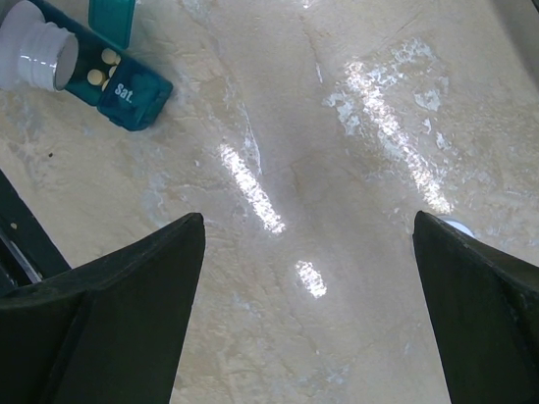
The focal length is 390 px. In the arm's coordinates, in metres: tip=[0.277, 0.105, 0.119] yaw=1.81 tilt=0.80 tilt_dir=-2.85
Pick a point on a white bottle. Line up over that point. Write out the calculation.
White bottle: pixel (32, 51)
Going straight down, the gripper lands at: (319, 188)
Offset right in the image ~ -0.146 m
Offset up in the image ~ 0.077 m
Image right, in the arm's axes = (cos(yaw), sin(yaw)) = (cos(1.81), sin(1.81)) = (-0.237, 0.972)
Image up, in the arm's axes = (-sin(yaw), cos(yaw)) = (-0.972, -0.237)
Move = offset right * image right + offset up * image up = -0.146 * (-0.237, 0.972) + 0.077 * (-0.972, -0.237) = (-0.040, -0.160) m
Target = tip + move = (0.277, 0.105) + (-0.040, -0.160) = (0.237, -0.055) m
Length of the move = sqrt((-0.040)**2 + (-0.160)**2) = 0.165 m
Lined up already (within 0.02 m)? 0.165 >= 0.02, so no
